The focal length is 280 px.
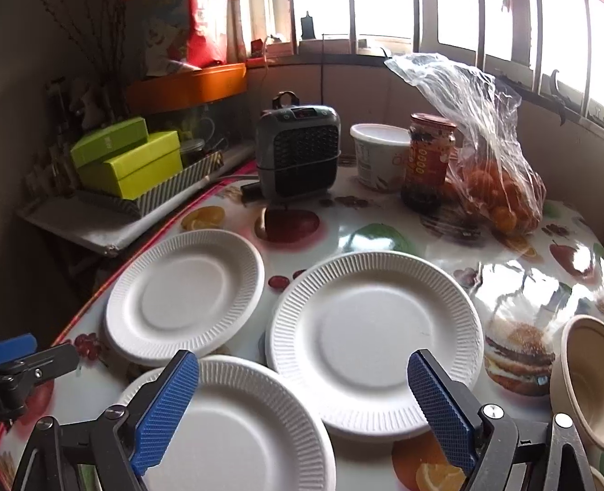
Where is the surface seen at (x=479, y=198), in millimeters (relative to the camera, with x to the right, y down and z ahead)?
(254, -74, 346)

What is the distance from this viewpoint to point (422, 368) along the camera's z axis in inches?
3.67

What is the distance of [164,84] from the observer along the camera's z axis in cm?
48.6

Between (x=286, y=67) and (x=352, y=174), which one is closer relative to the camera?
(x=352, y=174)

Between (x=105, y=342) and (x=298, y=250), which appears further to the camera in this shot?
(x=298, y=250)

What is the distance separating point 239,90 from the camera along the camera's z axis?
58.8 cm

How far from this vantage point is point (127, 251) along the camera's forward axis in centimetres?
40.0

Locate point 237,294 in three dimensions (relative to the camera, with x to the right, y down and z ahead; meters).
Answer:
(-0.059, 0.044, 0.249)

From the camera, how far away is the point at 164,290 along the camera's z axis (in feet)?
0.875

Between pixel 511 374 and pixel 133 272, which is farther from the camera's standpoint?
pixel 133 272

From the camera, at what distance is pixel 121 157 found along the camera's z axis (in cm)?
38.4

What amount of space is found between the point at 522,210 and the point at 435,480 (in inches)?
14.17

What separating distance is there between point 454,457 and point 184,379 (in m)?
0.102

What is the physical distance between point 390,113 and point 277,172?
364 millimetres

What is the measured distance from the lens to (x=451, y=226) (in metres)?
0.350

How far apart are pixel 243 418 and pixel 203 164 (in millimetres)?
470

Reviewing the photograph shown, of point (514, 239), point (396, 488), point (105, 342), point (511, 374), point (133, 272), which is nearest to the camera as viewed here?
point (396, 488)

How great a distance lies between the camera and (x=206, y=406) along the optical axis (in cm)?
17.3

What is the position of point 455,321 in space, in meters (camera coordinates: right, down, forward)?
(0.128, 0.060, 0.203)

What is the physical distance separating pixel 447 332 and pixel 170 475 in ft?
0.785

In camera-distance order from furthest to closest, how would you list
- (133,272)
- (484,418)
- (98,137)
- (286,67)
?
(286,67) > (98,137) > (133,272) > (484,418)

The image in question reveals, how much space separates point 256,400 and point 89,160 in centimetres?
46.7

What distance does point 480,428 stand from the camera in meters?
0.056
